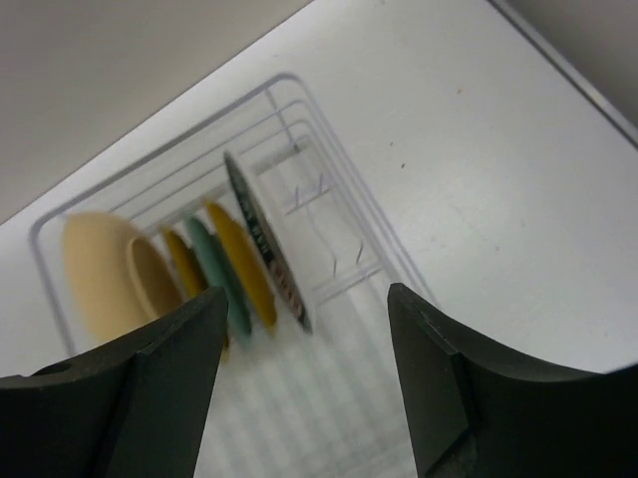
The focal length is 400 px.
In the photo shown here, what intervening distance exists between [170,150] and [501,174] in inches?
15.66

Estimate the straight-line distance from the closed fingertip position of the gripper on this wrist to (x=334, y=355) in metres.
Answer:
0.290

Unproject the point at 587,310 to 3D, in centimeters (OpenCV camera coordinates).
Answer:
(26.4, 6.8, 38.6)

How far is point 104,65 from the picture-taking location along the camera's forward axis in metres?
0.423

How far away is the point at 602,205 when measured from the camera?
40.0cm

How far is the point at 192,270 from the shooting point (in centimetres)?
32.3

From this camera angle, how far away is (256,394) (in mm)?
426

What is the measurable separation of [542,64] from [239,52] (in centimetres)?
36.8

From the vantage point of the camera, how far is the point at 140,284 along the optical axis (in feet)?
0.940

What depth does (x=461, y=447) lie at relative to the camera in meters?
0.072

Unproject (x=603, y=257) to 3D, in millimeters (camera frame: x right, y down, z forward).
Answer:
(284, 16, 392)

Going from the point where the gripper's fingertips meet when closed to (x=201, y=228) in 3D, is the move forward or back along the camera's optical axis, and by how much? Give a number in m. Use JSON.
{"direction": "forward", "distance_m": 0.173}

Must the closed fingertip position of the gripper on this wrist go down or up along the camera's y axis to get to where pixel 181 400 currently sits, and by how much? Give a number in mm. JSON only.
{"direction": "down", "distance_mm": 22}

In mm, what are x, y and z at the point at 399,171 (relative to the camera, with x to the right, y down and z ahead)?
(88, -79, 445)

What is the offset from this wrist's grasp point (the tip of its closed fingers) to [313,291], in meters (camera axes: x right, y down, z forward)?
(-0.003, 0.035, 0.287)

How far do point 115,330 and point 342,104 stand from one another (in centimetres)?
35.0

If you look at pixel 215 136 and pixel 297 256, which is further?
pixel 215 136

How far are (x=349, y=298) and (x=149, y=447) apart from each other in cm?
35.2

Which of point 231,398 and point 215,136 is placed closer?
point 231,398

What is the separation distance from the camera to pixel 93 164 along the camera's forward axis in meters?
0.519

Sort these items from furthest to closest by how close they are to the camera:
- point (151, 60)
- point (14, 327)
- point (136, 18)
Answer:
point (14, 327)
point (151, 60)
point (136, 18)

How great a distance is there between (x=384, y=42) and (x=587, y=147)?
10.23 inches

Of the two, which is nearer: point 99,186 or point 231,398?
point 231,398

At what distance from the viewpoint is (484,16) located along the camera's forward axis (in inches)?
18.20

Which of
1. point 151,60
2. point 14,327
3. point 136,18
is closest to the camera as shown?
point 136,18

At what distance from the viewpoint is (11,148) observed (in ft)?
1.453

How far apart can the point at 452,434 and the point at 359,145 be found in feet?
1.350
